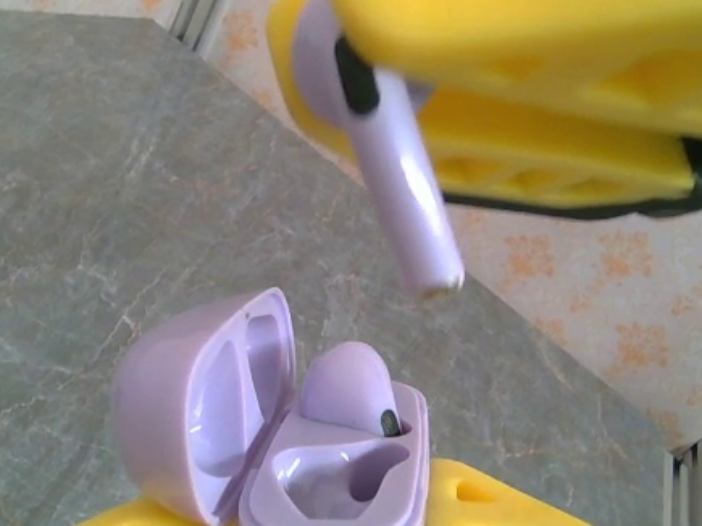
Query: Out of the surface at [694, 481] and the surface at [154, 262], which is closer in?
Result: The surface at [154, 262].
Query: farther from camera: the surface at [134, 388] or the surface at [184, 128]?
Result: The surface at [184, 128].
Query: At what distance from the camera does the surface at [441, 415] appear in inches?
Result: Around 17.7 inches.
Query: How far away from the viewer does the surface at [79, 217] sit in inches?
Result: Around 15.9 inches.
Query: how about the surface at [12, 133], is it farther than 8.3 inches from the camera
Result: Yes.
